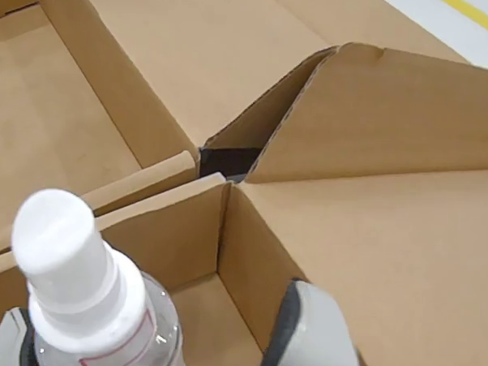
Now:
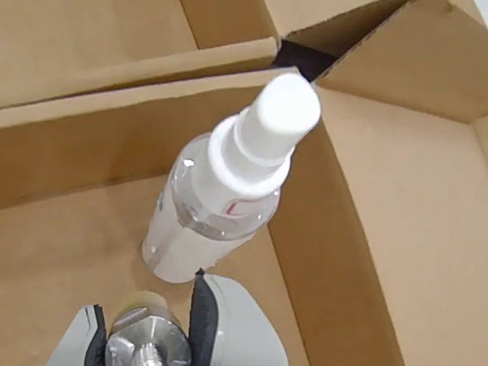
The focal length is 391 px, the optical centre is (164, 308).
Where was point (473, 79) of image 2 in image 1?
[462, 120]
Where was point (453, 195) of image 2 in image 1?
out of view
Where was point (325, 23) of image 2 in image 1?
[237, 118]
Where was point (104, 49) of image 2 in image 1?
hidden
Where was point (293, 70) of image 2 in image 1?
[215, 176]
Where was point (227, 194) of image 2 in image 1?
[66, 355]
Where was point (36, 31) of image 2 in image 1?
out of view
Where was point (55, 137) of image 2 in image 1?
out of view
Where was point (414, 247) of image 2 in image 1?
[442, 342]
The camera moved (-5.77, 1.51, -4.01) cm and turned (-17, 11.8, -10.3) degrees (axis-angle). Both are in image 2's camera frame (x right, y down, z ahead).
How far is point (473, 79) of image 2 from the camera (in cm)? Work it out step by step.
Same point in image 1: (462, 120)
Lens distortion: too large to triangulate
Estimated depth ≈ 22.7 cm
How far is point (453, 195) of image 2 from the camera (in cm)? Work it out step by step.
Same point in image 1: out of view, so can't triangulate
Estimated depth ≈ 23.7 cm
